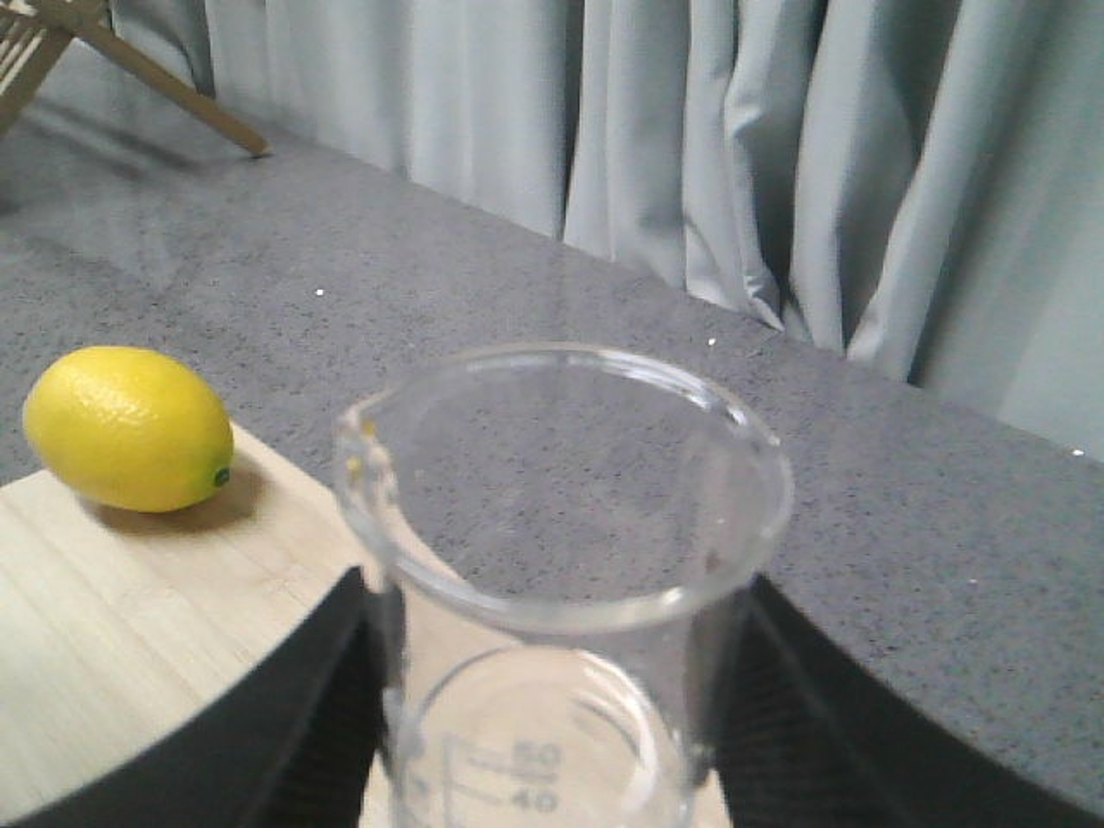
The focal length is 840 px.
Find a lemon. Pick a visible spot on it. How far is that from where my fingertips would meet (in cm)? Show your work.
Where the fingertips would meet: pixel (563, 625), depth ≈ 11.7 cm
Lemon: pixel (131, 430), depth ≈ 32.5 cm
Forward = object depth - fingertip depth = 32.5 - 11.7 = 20.8 cm
Right of the fingertips ≈ -16.3 cm
Down from the fingertips ≈ -1.9 cm
Total distance = √(forward² + right² + down²) = √(20.8² + (-16.3)² + (-1.9)²) = 26.5 cm
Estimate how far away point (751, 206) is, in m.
0.536
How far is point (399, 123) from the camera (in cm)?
77.9
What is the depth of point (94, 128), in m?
0.834
